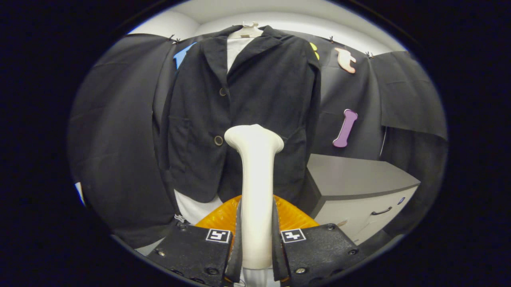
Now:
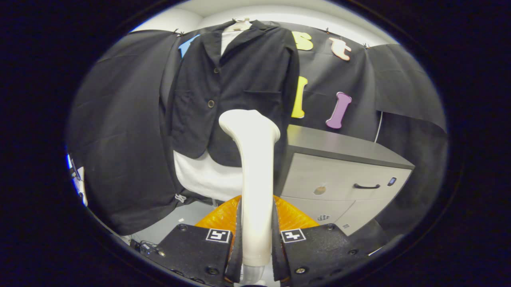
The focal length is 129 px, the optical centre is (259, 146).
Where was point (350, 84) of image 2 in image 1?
[355, 99]
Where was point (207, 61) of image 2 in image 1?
[209, 75]
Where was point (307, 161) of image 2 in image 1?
[338, 207]
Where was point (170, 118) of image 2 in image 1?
[165, 152]
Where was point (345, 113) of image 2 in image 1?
[351, 131]
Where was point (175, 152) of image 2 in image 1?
[176, 191]
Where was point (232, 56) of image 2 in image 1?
[244, 71]
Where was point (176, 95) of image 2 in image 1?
[171, 123]
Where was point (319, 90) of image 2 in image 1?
[326, 109]
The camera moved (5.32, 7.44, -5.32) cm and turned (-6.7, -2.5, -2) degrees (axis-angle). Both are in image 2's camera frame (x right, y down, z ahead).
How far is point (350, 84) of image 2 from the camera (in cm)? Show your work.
Same point in image 1: (355, 99)
Lens distortion: too large to triangulate
Depth: about 52.5 cm
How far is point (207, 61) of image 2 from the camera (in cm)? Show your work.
Same point in image 1: (209, 75)
Lens distortion: too large to triangulate
Depth: about 24.5 cm
